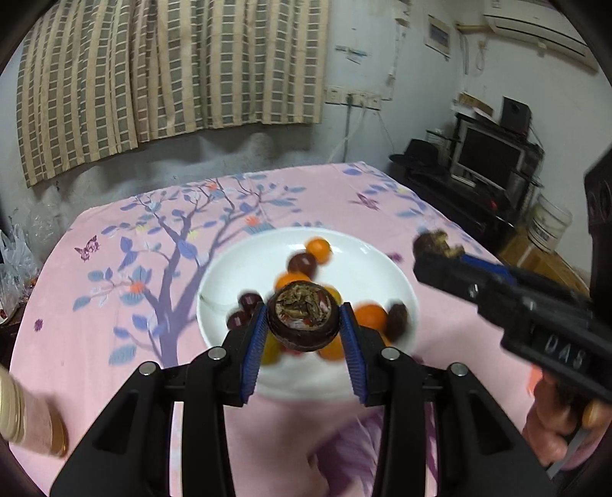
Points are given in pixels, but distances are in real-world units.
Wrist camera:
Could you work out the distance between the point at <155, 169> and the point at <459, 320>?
Approximately 1127 mm.
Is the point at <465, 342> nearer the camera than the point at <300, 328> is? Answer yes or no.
No
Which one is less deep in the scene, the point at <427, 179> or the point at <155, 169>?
The closer one is the point at <155, 169>.
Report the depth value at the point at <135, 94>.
528 mm from the camera.
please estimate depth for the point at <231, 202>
The camera is 474 mm from the point at <231, 202>.
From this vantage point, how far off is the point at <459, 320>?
It's roughly 263 mm from the lens.
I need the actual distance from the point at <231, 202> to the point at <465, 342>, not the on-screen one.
My estimate is 487 mm.
